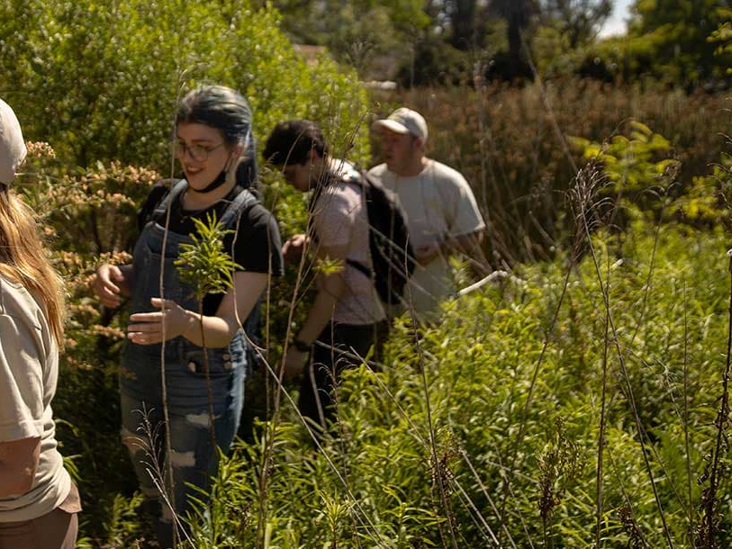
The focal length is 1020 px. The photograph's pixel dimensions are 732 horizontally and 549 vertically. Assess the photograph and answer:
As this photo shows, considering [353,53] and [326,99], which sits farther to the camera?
[326,99]

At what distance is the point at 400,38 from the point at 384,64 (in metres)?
11.3

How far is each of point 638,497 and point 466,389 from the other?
25.9 inches

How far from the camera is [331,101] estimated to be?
7.25 feet

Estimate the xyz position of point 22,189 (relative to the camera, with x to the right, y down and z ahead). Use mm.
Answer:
(-1321, -329, 3838)

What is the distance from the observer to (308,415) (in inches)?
167

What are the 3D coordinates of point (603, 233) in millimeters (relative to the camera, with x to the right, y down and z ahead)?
(1097, -191, 4926)

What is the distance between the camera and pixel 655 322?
4.17 m

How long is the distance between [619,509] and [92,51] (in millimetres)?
3166

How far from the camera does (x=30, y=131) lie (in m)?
4.38

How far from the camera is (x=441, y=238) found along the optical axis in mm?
4781

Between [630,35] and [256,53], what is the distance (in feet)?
78.6

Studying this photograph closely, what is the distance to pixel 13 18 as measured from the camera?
4486 millimetres

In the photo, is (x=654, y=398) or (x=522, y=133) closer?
(x=654, y=398)

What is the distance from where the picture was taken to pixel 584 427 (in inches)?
133

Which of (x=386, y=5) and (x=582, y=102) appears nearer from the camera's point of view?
(x=582, y=102)

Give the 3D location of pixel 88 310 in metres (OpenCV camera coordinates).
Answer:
(-1.04, 0.14, 3.78)

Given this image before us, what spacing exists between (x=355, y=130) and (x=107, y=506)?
2.40 m

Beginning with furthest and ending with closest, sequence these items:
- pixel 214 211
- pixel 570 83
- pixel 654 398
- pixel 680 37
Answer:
pixel 680 37 → pixel 570 83 → pixel 654 398 → pixel 214 211

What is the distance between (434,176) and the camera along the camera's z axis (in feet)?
16.3

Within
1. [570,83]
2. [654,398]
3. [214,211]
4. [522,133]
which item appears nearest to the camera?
[214,211]

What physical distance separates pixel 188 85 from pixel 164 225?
1338 millimetres

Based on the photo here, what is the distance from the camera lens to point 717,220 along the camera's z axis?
19.3 ft
